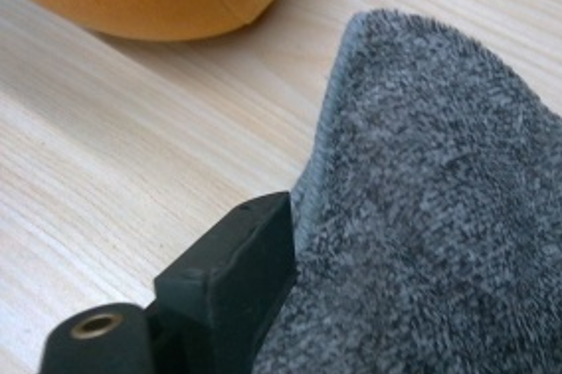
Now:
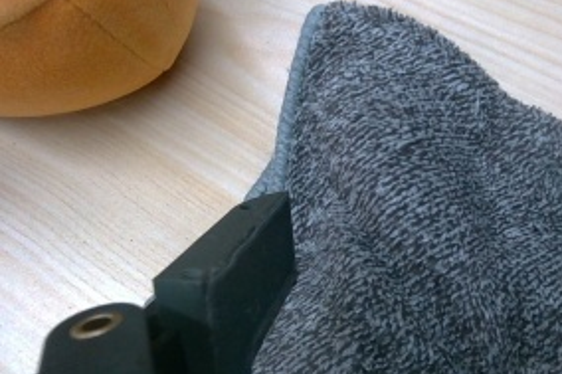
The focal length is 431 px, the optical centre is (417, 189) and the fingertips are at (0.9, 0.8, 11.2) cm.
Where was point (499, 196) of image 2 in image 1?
[538, 213]
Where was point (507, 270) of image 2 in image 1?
[548, 289]
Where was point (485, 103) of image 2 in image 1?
[528, 118]
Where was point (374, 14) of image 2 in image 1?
[418, 24]
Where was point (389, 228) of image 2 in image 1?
[434, 244]
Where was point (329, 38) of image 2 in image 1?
[371, 47]
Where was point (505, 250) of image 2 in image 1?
[545, 268]
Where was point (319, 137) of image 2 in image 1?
[358, 148]
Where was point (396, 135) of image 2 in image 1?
[442, 149]
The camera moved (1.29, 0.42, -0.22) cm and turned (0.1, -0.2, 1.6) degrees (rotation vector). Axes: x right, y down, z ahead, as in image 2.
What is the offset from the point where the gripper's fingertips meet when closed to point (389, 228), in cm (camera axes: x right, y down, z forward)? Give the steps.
Same point in image 1: (434, 244)
Lens distortion: small
Without the rotation = (434, 244) rotated by (-0.1, 0.2, -1.6) degrees = (437, 244)
Disparity in x = 437 - 389 = 48 px
Pixels from centre = 437 - 417 = 20 px
Depth = (focal length * move right - pixels from centre * move ahead) / disparity = (431 * 1.29 - 20 * (-0.22)) / 48 = (555.99 - (-4.4)) / 48 = 560.39 / 48 = 11.7 cm
Right of the camera = (x - centre x) * depth / focal length = (389 - 417) * 11.7 / 431 = -0.8 cm
Down from the camera = (y - centre y) * depth / focal length = (228 - 189) * 11.7 / 431 = 1.1 cm
Offset = (right, down, depth) - fingertips = (-0.8, 1.1, 11.7) - (0.9, 0.8, 11.2) = (-1.7, 0.3, 0.5) cm
Would closing now pinch that exact spot? yes
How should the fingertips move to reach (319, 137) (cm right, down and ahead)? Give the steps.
Same point in image 1: (358, 148)
Lens distortion: small
Without the rotation = (358, 148) rotated by (-0.1, 0.2, -1.6) degrees = (358, 150)
Disparity in x = 358 - 319 = 39 px
Pixels from centre = 358 - 417 = -59 px
Depth = (focal length * move right - pixels from centre * move ahead) / disparity = (431 * 1.29 - (-59) * (-0.22)) / 39 = (555.99 - 12.98) / 39 = 543.01 / 39 = 13.9 cm
Right of the camera = (x - centre x) * depth / focal length = (319 - 417) * 13.9 / 431 = -3.2 cm
Down from the camera = (y - centre y) * depth / focal length = (137 - 189) * 13.9 / 431 = -1.7 cm
Offset = (right, down, depth) - fingertips = (-3.2, -1.7, 13.9) - (0.9, 0.8, 11.2) = (-4.1, -2.5, 2.7) cm
Would closing now pinch that exact spot? no
